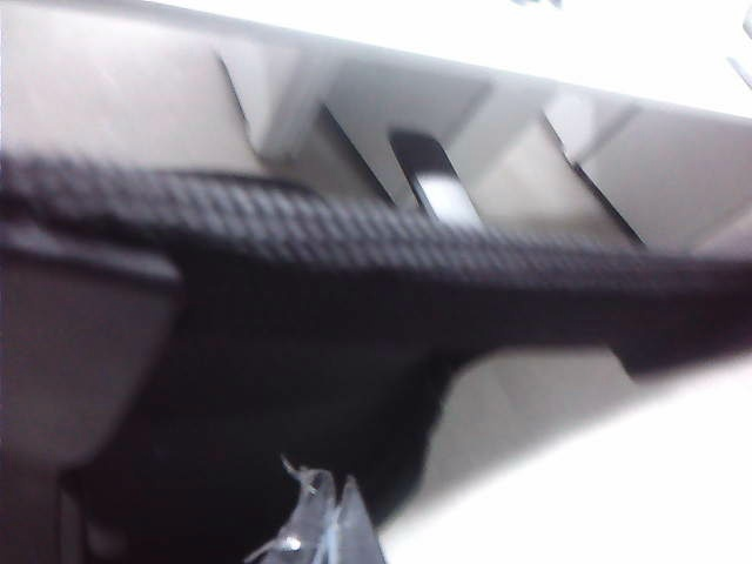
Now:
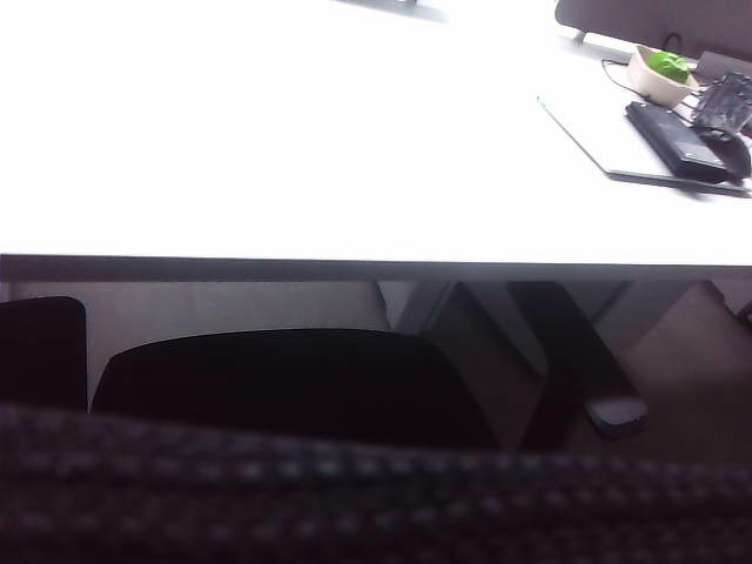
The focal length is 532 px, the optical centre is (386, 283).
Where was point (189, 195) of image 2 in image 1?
out of view
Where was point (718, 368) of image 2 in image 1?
[547, 207]
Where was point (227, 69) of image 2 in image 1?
out of view
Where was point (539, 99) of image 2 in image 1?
out of view
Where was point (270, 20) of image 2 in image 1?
out of view
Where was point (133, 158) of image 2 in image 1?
out of view
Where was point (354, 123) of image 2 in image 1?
out of view
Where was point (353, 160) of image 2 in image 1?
out of view
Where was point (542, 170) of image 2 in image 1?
out of view
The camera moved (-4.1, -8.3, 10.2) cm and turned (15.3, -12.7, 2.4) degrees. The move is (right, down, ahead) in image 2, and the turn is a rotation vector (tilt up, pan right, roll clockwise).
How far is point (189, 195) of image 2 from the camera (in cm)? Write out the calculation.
In image 1: out of view, so can't triangulate
Estimated depth ≈ 41.7 cm
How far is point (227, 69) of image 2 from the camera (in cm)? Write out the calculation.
In image 1: out of view, so can't triangulate
Estimated depth ≈ 58.1 cm
